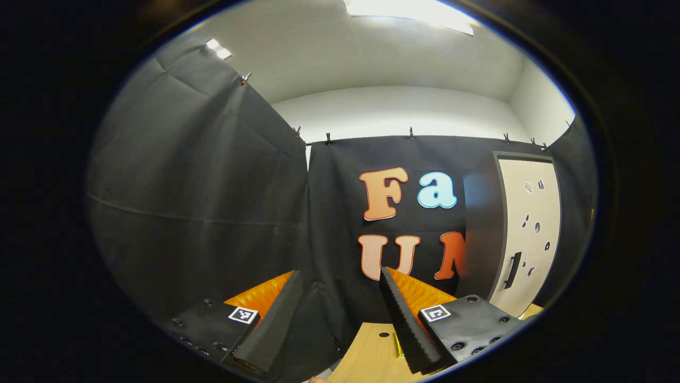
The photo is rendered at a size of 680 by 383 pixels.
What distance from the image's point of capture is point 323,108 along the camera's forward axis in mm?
1936

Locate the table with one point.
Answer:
(366, 356)

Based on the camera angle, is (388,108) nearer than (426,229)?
No

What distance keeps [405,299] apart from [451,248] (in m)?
0.877

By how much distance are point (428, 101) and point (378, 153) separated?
1339 mm

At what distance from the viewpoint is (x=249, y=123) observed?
0.521 m

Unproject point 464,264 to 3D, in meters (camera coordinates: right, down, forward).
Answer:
(0.588, 0.372, 0.569)

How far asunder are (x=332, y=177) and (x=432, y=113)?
146.4 centimetres

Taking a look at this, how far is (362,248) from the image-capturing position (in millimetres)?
896

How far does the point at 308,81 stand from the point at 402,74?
1328 millimetres

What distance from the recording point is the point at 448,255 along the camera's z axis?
2.332 feet

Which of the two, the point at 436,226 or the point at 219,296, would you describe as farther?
the point at 436,226

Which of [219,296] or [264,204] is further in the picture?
[264,204]

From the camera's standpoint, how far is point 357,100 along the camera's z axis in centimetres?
181.9

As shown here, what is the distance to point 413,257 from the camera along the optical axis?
783 mm

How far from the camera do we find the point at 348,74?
1757 millimetres

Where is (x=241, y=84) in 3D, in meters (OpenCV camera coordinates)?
(-0.373, -0.480, 0.436)

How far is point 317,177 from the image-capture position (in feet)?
3.398
